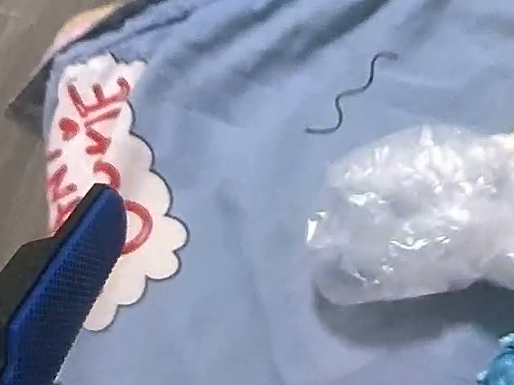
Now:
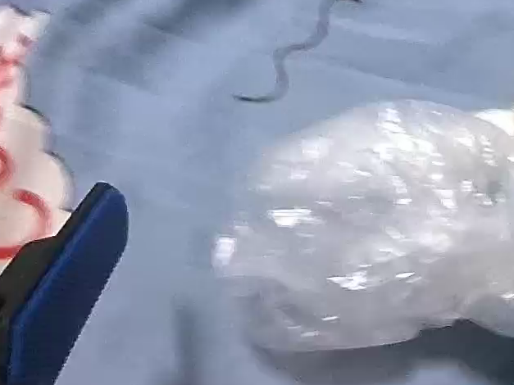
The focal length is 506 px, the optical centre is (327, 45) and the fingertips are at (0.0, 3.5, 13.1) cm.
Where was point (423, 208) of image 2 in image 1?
[451, 194]
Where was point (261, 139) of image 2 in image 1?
[323, 160]
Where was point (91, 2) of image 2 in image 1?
[188, 54]
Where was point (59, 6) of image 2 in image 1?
[159, 56]
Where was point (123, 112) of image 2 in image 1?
[215, 140]
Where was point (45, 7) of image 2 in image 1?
[141, 56]
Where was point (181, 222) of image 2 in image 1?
[264, 223]
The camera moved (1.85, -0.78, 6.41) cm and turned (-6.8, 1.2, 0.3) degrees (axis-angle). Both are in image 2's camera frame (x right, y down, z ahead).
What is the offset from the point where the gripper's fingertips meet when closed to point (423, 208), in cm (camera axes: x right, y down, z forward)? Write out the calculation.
Match in image 1: (451, 194)
Lens distortion: small
Corrected for the turn = (451, 194) rotated by (6.8, -1.2, -0.3) degrees = (437, 130)
Parallax in y = 130 - 208 = -78 px
Pixels from centre = 130 - 45 = 85 px
Depth = (focal length * move down - pixels from centre * move ahead) / parallax = (506 * (-0.78) - 85 * 6.41) / (-78) = (-394.68 - 544.85) / (-78) = -939.53 / (-78) = 12.0 cm
Right of the camera ~ 2.4 cm
Down from the camera ~ 4.1 cm
Offset = (right, down, depth) - fingertips = (2.4, 4.1, 12.0) - (0.0, 3.5, 13.1) = (2.4, 0.6, -1.1) cm
Between the fingers? maybe
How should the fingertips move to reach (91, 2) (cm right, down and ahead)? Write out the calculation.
Match in image 1: (188, 54)
Lens distortion: too large to triangulate
Depth by eye ~ 19.6 cm
Right of the camera ~ -9.9 cm
Down from the camera ~ -1.8 cm
Offset = (right, down, depth) - fingertips = (-9.9, -1.8, 19.6) - (0.0, 3.5, 13.1) = (-9.9, -5.3, 6.5) cm
Between the fingers? no
